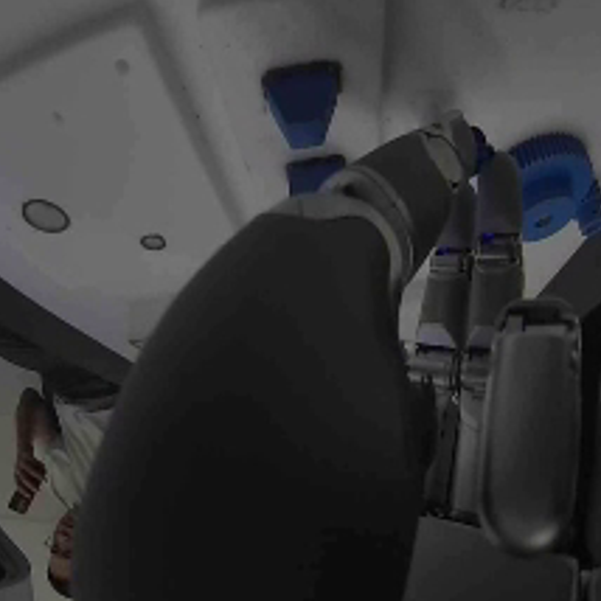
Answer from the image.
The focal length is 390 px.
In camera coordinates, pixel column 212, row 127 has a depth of 5 in.
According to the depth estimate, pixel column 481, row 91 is 5 in from the camera.
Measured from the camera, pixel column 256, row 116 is 5 in away.
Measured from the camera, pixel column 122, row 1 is 4 in away.
